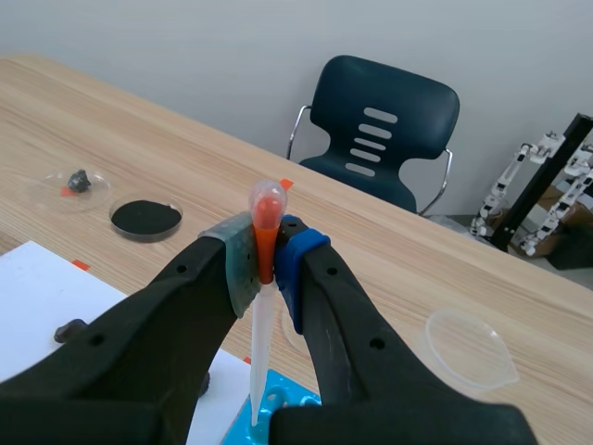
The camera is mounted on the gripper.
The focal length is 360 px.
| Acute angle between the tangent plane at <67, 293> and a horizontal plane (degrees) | 1 |
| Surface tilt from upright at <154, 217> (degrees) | 87 |
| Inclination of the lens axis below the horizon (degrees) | 39 |
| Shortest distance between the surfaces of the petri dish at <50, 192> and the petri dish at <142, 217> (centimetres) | 1.8 |
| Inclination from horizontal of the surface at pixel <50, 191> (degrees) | 1 |
